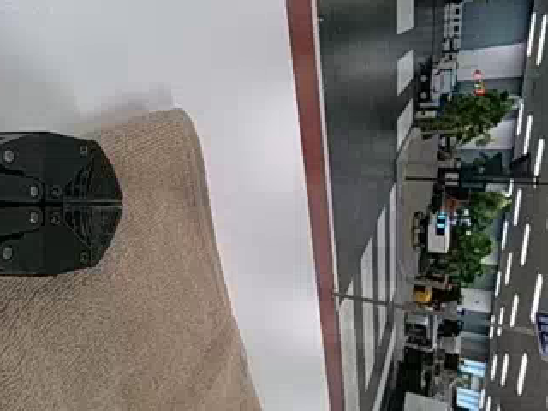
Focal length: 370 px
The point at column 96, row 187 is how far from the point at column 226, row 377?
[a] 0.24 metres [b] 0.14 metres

a

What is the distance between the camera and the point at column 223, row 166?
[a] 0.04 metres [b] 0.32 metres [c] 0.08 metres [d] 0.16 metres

b

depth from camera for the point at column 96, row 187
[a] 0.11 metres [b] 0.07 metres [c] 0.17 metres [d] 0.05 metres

c

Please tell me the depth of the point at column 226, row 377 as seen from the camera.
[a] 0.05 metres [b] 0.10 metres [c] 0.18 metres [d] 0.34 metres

d

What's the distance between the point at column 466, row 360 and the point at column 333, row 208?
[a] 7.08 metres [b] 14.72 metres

a

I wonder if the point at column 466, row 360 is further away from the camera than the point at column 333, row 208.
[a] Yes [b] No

a

